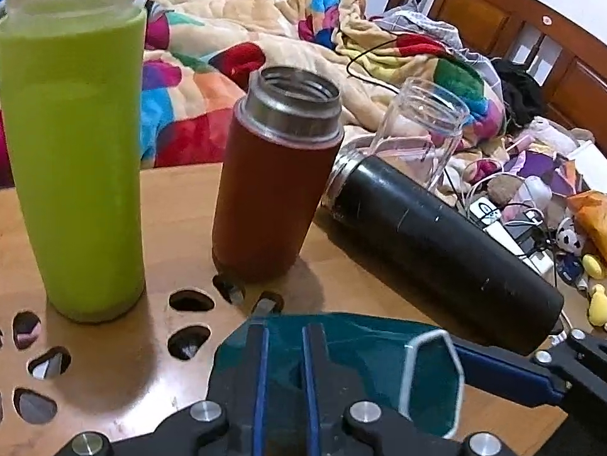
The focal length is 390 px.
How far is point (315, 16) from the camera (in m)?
0.893
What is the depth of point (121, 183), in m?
0.155
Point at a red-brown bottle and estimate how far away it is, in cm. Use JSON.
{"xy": [285, 135], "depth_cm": 18.0}
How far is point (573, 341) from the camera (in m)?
0.134
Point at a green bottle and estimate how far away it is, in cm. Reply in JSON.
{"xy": [68, 41], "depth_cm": 9.7}
